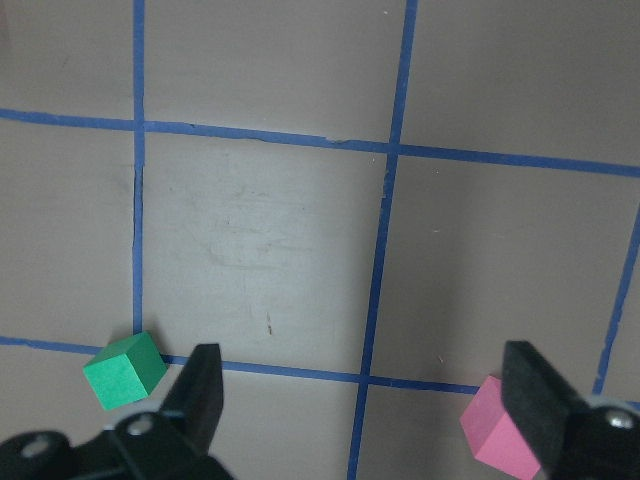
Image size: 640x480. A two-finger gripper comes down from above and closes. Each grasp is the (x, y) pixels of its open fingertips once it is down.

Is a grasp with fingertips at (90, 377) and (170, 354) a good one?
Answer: Yes

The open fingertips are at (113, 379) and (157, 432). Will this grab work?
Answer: No

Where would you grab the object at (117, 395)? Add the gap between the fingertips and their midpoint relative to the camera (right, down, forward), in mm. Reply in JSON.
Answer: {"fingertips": [[100, 342], [159, 390]], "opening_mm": 76, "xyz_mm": [-200, 130, 471]}

